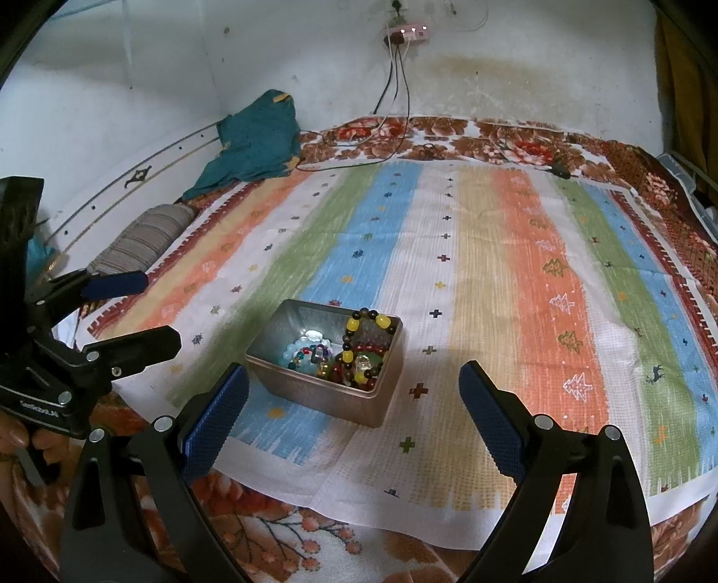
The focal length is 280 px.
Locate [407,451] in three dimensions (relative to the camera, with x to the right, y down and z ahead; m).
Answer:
(0.044, 0.143, 0.215)

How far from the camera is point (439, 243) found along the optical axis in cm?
44.6

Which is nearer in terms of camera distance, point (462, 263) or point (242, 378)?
point (242, 378)

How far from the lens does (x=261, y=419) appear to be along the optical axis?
0.260 metres

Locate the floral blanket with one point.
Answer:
[278, 533]

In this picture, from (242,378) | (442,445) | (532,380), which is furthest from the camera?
(532,380)

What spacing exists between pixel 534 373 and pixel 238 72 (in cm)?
156.0

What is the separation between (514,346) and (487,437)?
9.82 inches

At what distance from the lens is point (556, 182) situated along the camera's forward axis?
572 millimetres

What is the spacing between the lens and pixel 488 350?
0.289 meters

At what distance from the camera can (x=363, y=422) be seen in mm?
244

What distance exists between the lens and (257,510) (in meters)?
0.159

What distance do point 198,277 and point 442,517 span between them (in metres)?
0.563

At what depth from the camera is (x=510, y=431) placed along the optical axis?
66mm

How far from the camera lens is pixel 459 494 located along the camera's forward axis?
0.564ft

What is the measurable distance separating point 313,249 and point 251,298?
150mm

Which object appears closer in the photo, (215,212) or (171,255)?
(171,255)

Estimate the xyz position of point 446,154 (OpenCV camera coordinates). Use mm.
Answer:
(277, -436, 764)
